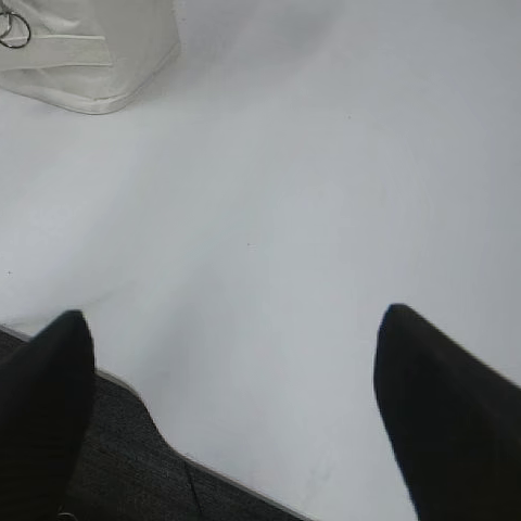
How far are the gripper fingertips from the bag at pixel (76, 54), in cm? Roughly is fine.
39 cm.
